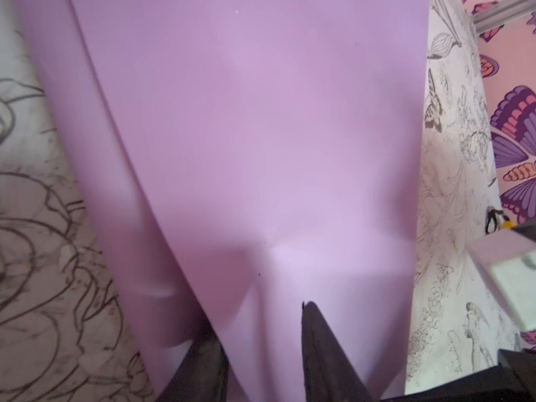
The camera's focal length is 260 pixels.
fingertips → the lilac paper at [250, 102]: 7.7 centimetres
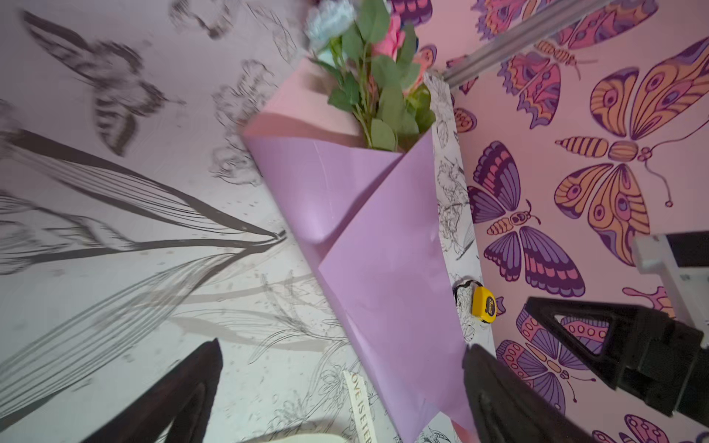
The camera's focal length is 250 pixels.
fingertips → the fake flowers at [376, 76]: 31.1 centimetres
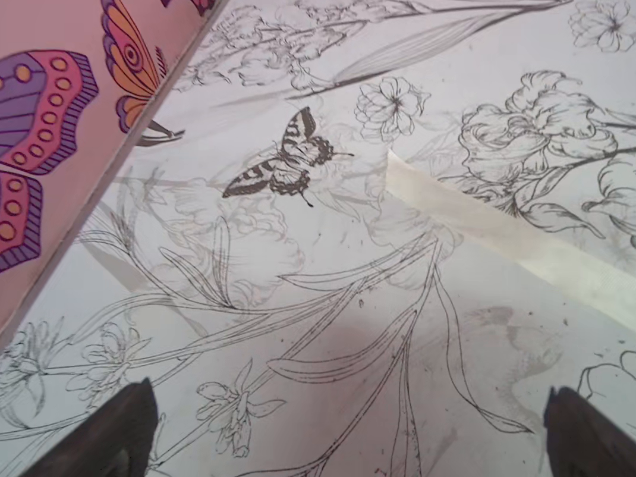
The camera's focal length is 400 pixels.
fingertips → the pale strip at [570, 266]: 15.8 centimetres
